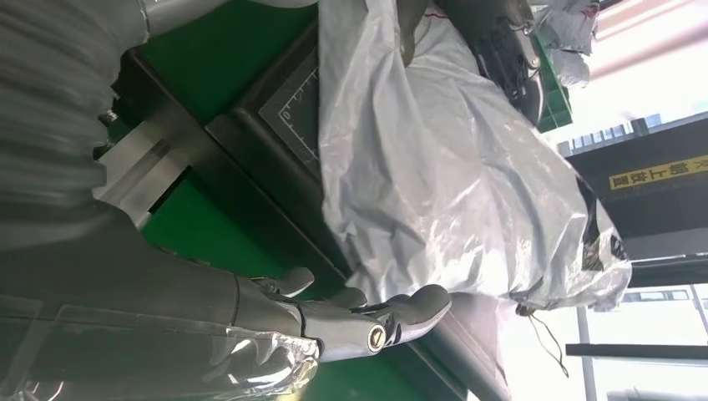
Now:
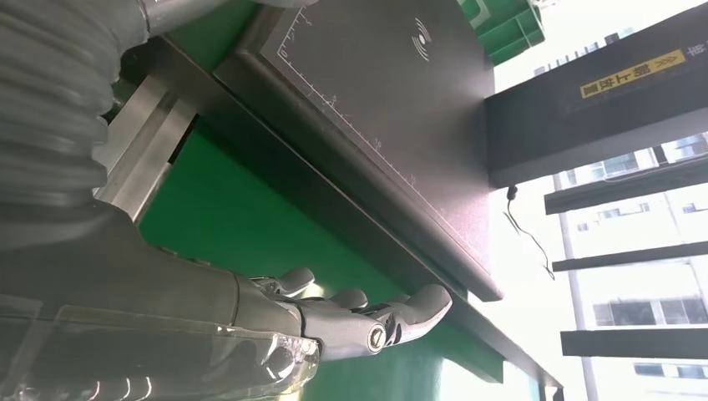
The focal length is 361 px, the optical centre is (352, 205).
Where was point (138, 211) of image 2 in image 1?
hidden
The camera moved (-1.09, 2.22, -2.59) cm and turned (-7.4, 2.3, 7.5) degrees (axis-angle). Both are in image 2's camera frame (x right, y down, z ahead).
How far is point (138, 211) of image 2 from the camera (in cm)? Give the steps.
Match in image 1: hidden, so can't triangulate
Estimated depth ~ 22.2 cm
